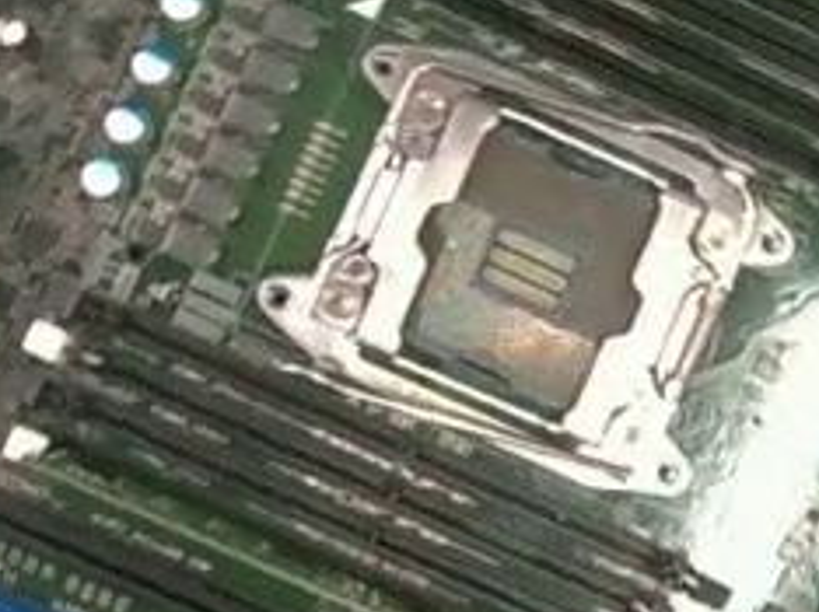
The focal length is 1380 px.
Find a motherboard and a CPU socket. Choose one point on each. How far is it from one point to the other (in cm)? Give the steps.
Motherboard: pixel (428, 281), depth ~ 30.3 cm
CPU socket: pixel (537, 253), depth ~ 30.5 cm
Gap in the image plane ~ 2.5 cm
Depth gap = 30.5 - 30.3 = 0.2 cm
Straight-line distance = sqrt(gap in the image plane**2 + depth gap**2) = sqrt(2.5**2 + 0.2**2) = 2.5 cm
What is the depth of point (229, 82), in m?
0.30
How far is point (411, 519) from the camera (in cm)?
30.4
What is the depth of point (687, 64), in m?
0.30
